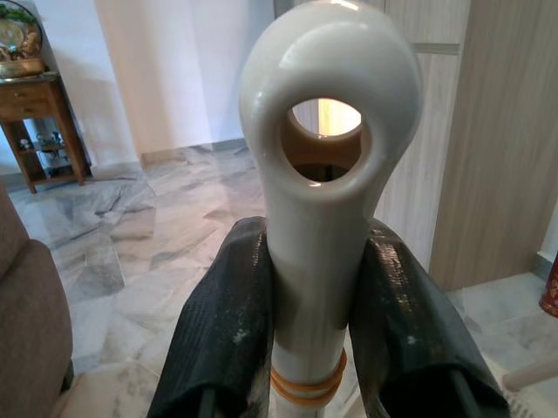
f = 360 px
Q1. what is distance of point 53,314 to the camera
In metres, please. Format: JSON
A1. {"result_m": 0.86}

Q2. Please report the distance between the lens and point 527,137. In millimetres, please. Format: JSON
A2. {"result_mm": 976}

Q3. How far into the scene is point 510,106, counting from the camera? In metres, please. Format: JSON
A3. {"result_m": 0.92}

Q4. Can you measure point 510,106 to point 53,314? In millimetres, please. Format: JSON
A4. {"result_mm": 1261}

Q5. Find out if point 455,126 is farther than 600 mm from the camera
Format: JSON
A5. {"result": true}

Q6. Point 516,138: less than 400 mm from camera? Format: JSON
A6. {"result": false}

